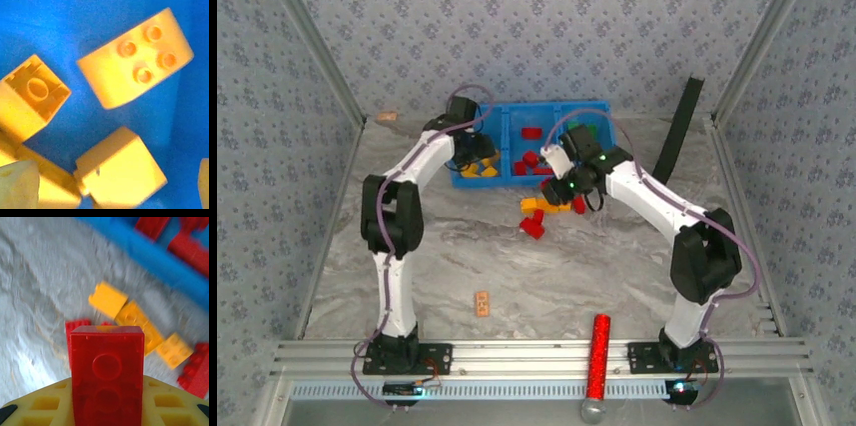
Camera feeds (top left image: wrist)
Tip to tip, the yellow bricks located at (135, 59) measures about 0.057 metres.
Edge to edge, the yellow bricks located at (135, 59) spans 0.032 metres.
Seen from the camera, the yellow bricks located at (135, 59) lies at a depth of 0.141 metres.
